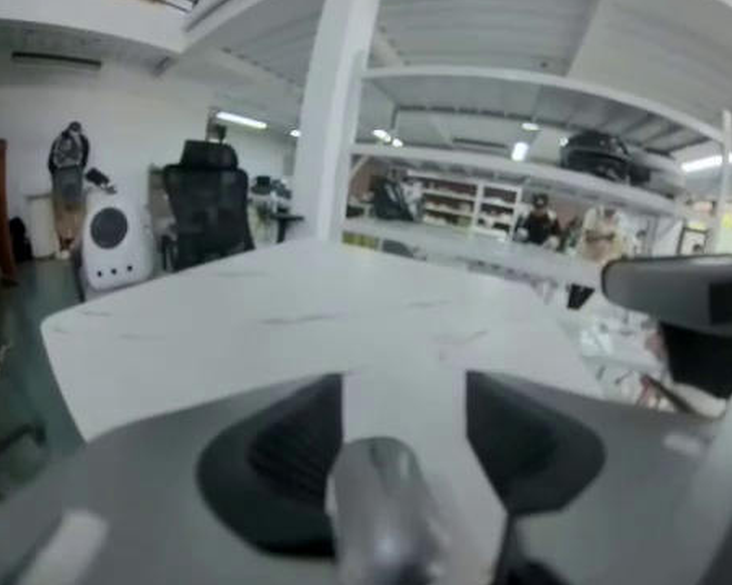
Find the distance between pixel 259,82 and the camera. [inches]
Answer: about 108.4 inches
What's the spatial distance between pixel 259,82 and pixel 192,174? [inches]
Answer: about 117.8 inches
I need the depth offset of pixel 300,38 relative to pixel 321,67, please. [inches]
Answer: about 34.2 inches
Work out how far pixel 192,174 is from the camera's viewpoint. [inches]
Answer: about 44.5 inches
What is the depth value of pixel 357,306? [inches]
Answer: about 16.0 inches
